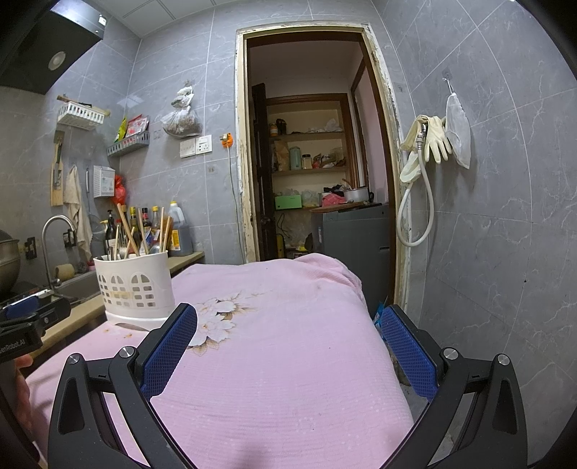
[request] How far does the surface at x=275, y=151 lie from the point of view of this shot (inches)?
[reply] 84.5 inches
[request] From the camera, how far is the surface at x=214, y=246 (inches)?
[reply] 39.1 inches
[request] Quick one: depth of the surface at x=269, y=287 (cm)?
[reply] 48.9 centimetres
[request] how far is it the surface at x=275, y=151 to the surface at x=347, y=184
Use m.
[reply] 0.803 metres
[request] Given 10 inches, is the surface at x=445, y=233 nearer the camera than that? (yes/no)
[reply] no
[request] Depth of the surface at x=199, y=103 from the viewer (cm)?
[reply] 88.8 centimetres
